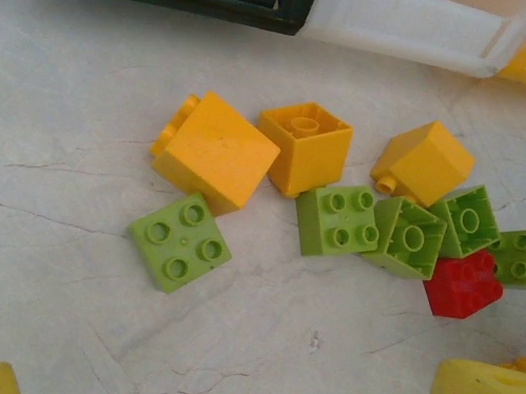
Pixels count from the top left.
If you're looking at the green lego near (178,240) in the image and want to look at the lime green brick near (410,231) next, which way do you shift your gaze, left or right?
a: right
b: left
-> a
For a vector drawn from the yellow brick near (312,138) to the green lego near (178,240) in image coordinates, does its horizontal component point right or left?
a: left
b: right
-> a
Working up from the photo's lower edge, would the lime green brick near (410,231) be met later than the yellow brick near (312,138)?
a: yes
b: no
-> b
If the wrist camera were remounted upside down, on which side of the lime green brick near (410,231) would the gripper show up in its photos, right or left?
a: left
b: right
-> b
